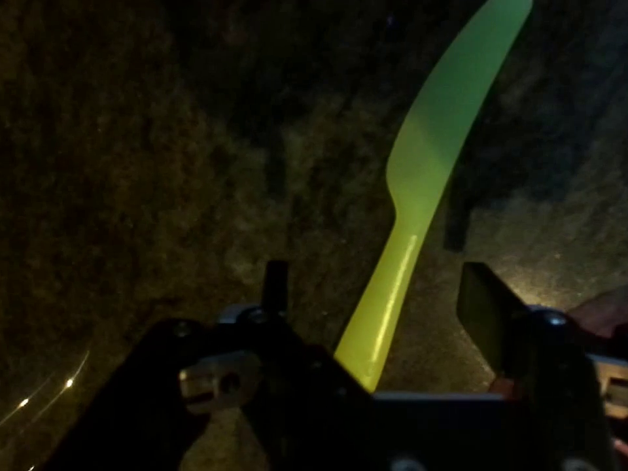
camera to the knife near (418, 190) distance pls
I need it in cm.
It's roughly 18.3cm from the lens.
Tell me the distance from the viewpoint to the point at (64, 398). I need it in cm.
It's roughly 27.8cm from the lens.
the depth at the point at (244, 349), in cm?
Around 11.1cm.
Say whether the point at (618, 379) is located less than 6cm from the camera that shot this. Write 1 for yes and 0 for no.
0
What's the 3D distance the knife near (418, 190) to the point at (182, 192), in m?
About 0.099m, straight-line.
